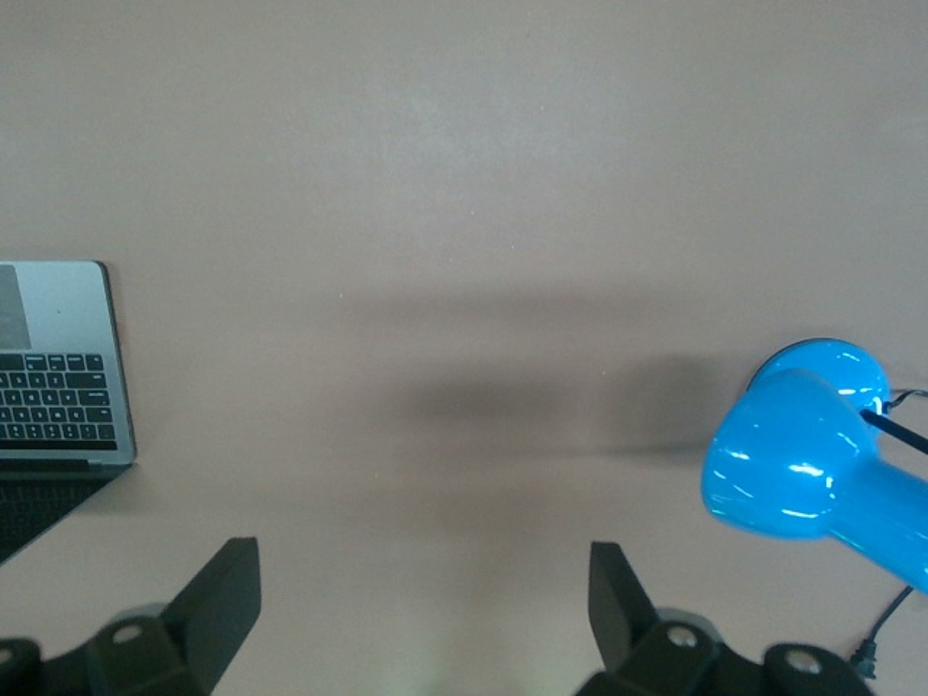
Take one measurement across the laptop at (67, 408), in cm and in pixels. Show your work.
True span ≈ 23.4 cm
Opposite edges: (67, 261), (67, 512)
Span in pixels = 512 - 261 = 251 px
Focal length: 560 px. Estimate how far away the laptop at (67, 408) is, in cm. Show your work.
Depth = focal length * true span / span in pixels = 560 * 23.4 / 251 = 52.2 cm
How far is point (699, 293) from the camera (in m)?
0.536
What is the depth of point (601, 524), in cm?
59.7
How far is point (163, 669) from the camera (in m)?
0.093
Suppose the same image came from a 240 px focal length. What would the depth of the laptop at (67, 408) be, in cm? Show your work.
Depth = focal length * true span / span in pixels = 240 * 23.4 / 251 = 22.4 cm
